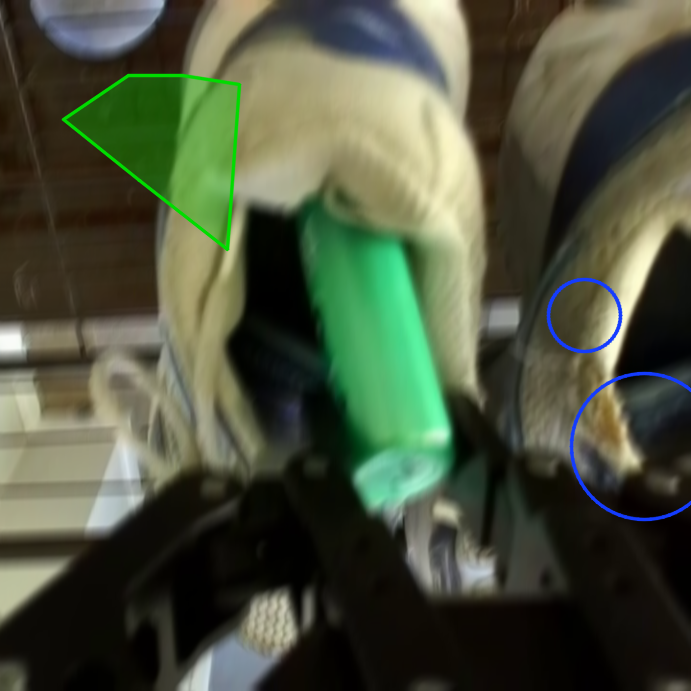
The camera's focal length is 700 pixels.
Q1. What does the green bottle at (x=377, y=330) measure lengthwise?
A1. The longest measurement of the green bottle at (x=377, y=330) is around 6.5 cm.

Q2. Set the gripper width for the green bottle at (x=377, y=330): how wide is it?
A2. The green bottle at (x=377, y=330) is approximately 2.2 cm in width.

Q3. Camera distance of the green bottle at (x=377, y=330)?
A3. In camera coordinates, the green bottle at (x=377, y=330) has a depth of 15.2 cm.

